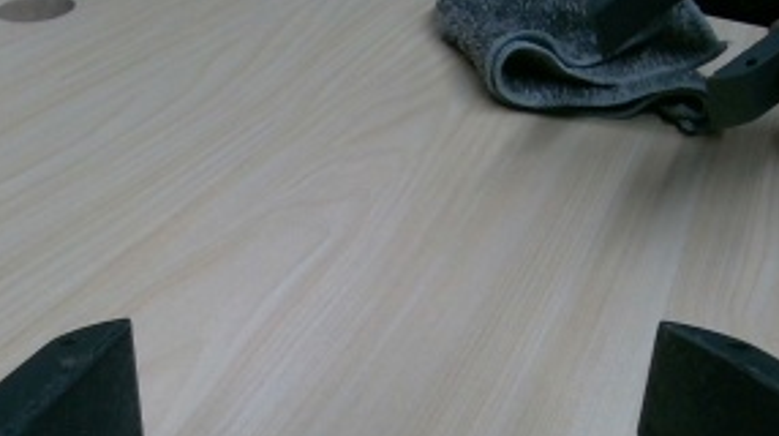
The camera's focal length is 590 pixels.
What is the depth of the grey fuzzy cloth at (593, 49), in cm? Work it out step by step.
Actual span ≈ 14.7 cm
Endpoints: (439, 27), (700, 65)
Apparent span = √((700 - 439)² + (65 - 27)²) = 264 px
Depth = focal length × actual span / apparent span = 590 × 14.7 / 264 = 32.9 cm
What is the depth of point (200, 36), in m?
0.361
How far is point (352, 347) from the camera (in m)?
0.198
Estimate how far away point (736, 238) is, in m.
0.241
